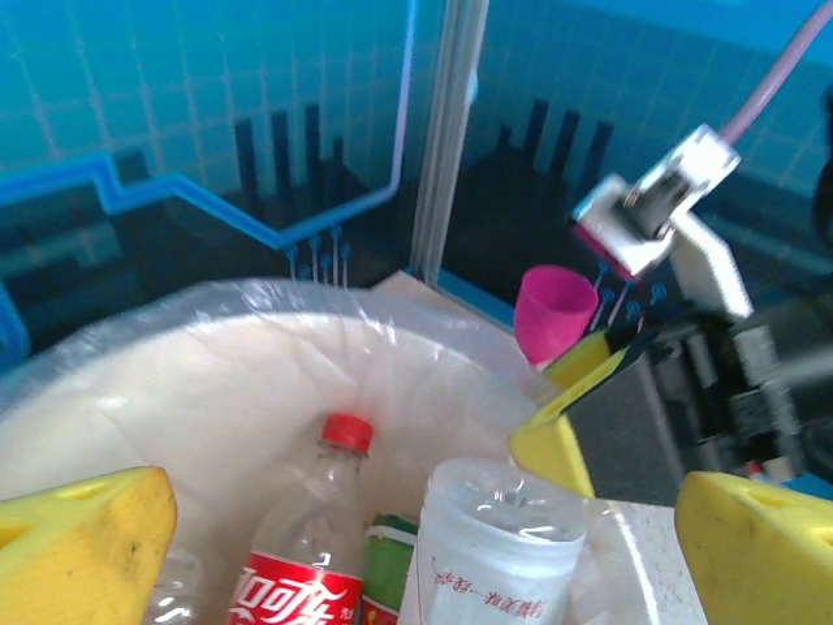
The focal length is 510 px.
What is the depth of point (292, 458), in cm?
31.4
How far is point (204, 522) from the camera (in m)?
0.305
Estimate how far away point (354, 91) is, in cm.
56.7
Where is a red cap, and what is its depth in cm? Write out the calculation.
Pixel: (348, 430)
Edges: (324, 424), (371, 437)
Apparent span = sqrt((371 - 324)^2 + (437 - 424)^2) = 49 px
Real span: about 2.9 cm
Distance from the camera = focal length * real span / apparent span = 510 * 2.9 / 49 = 30.2 cm
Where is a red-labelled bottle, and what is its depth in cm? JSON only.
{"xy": [302, 572], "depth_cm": 24.4}
